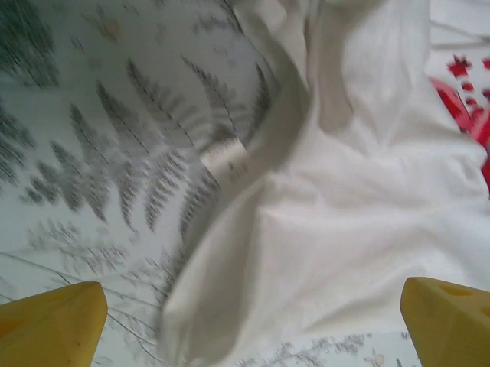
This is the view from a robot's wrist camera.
1. Suppose the image is mirrored across its horizontal midline. Is the pale cloth located at [344, 230] then right or left of centre?
right
2. Suppose the image is cut in two down the middle and only the left piece is saved. Is the part of the pale cloth located at [344, 230] in the saved piece?
no
